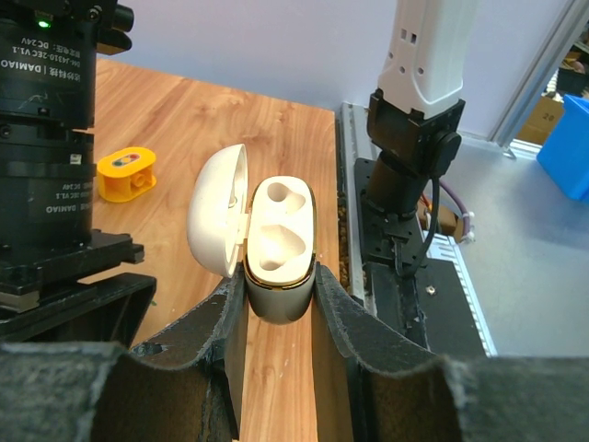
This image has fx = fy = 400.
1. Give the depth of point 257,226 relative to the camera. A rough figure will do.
Measured from the camera, point 257,226 is 12cm away.
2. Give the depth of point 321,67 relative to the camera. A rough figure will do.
Measured from the camera, point 321,67 is 69cm away.
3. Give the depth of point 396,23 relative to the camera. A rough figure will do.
Measured from the camera, point 396,23 is 34cm away.
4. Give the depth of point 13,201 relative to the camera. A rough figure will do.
Measured from the camera, point 13,201 is 16cm away.
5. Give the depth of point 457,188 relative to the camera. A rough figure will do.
Measured from the camera, point 457,188 is 57cm away.
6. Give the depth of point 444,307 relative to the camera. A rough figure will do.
Measured from the camera, point 444,307 is 38cm away.
